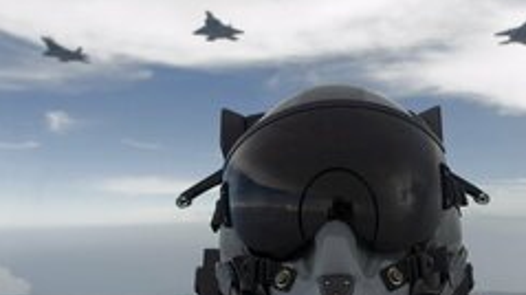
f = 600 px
- the flight helmet near 340,219 z-depth: 0.63 meters
